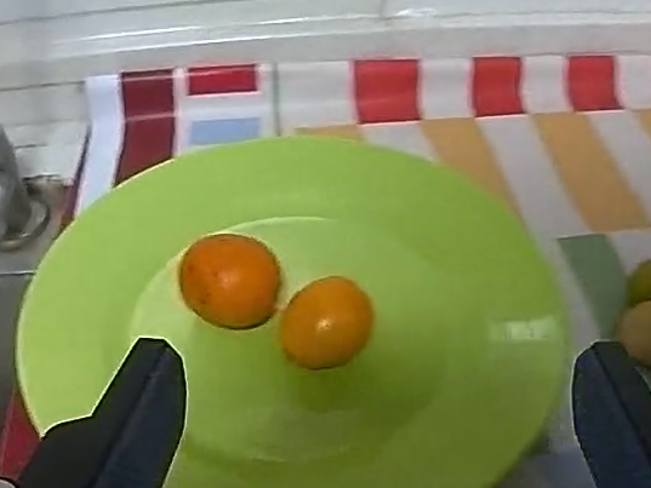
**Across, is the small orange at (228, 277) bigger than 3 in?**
Nope.

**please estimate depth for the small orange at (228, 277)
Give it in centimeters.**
Roughly 27 cm.

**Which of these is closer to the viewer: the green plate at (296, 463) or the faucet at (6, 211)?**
The green plate.

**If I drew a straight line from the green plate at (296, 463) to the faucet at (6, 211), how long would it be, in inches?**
Roughly 8 in.

